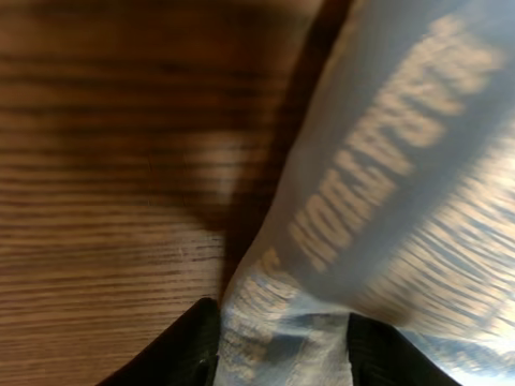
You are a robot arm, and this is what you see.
Could you tell me how far to the left or right the fabric located at <443, 229> is from the fingers?
51 mm right.

How far forward is the fabric located at <443, 229>, measured from the fingertips along where the gripper points?
About 24 mm.

